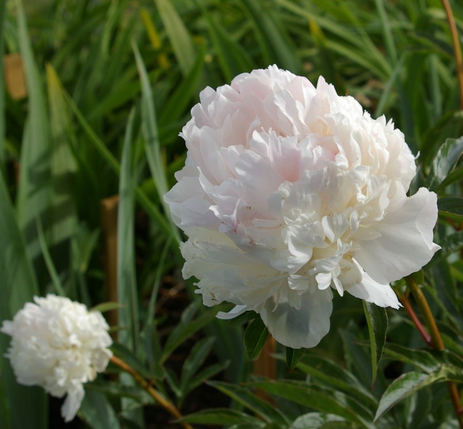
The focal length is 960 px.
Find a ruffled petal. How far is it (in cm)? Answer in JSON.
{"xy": [402, 240], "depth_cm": 46.3}
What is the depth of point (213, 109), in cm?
47.1
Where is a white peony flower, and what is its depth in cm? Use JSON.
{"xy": [296, 203], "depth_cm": 44.7}
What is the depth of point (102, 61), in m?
1.229
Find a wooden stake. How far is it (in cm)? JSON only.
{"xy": [111, 252], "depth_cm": 95.0}
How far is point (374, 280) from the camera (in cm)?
46.2
